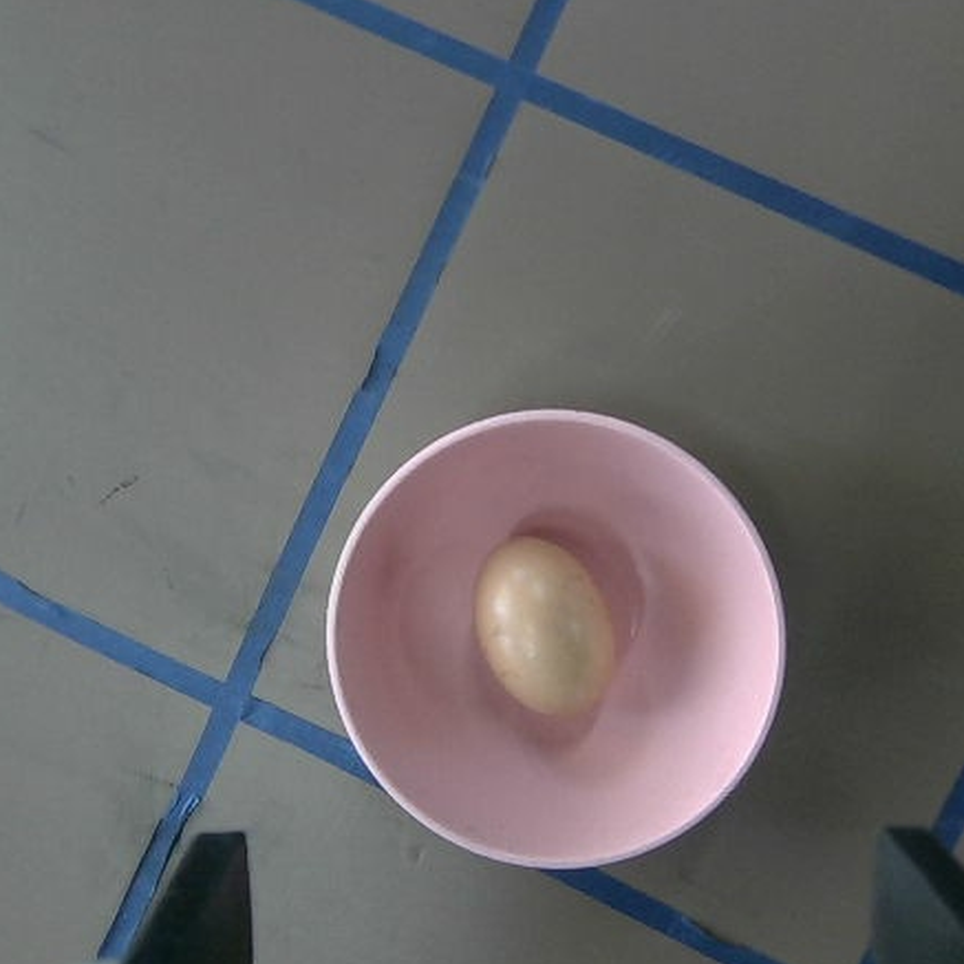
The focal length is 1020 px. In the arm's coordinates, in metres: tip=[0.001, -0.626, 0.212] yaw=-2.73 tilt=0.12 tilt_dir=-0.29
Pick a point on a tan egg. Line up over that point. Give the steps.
Tan egg: at (541, 609)
Spot straight below the gripper: (564, 650)
Error right in the image ≈ -0.007 m
Error up in the image ≈ 0.013 m
Image right, in the arm's axes = (cos(yaw), sin(yaw)) = (cos(-2.73), sin(-2.73)) = (-0.916, -0.400)
Image up, in the arm's axes = (-sin(yaw), cos(yaw)) = (0.400, -0.916)
Move = error right × image right + error up × image up = -0.007 × (-0.916, -0.400) + 0.013 × (0.400, -0.916) = (0.012, -0.009) m
Goal = tip + move = (0.001, -0.626) + (0.012, -0.009) = (0.013, -0.635) m
Distance to move = √(0.012² + (-0.009)²) = 0.015 m
Lined up before the move (within 0.02 m)? 0.015 < 0.02, so yes
